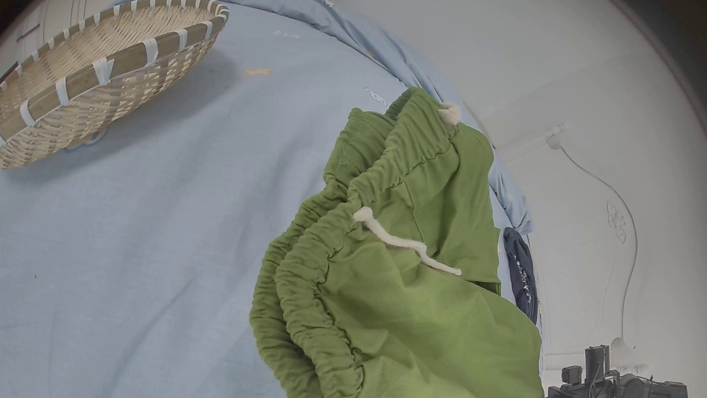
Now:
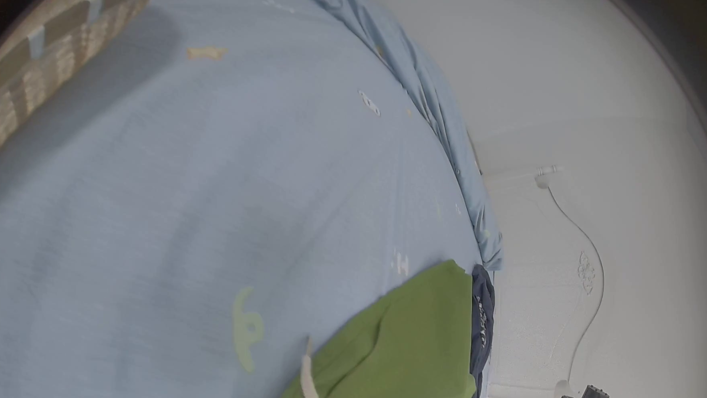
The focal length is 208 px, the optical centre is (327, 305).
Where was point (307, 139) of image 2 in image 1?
[341, 123]
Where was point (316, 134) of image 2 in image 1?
[346, 120]
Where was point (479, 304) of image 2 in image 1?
[516, 261]
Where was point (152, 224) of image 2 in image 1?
[260, 162]
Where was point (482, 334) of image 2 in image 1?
[525, 289]
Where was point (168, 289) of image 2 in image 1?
[274, 197]
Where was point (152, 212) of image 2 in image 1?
[258, 157]
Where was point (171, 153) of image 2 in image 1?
[262, 128]
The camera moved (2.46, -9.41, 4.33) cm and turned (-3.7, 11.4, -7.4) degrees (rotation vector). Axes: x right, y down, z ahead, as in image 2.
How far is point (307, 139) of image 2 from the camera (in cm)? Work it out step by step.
Match in image 1: (341, 123)
Lens distortion: too large to triangulate
Estimated depth ≈ 15.4 cm
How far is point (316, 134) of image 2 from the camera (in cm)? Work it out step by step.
Match in image 1: (346, 120)
Lens distortion: too large to triangulate
Estimated depth ≈ 16.1 cm
